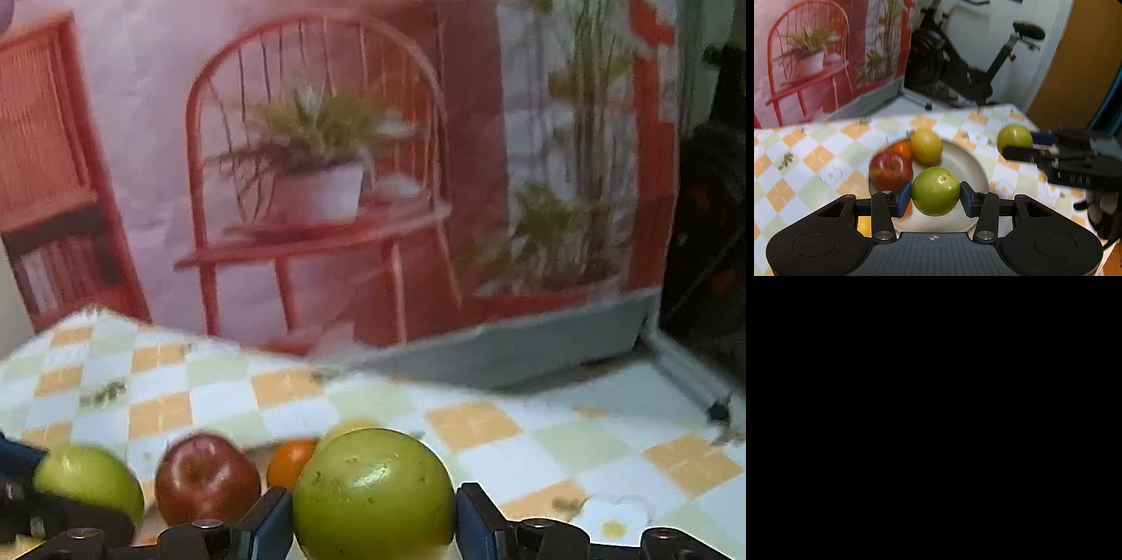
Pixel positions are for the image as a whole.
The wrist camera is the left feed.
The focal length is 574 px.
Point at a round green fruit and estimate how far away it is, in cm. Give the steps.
Location: (374, 510)
Edge pixels: (293, 512), (454, 512)
Size in pixels = 454 − 293 = 161 px
Actual size ≈ 3.8 cm
Distance = focal length × actual size ÷ size in pixels = 574 × 3.8 ÷ 161 = 13.5 cm
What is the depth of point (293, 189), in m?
0.862
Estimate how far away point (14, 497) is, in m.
0.145
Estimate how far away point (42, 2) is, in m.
0.601
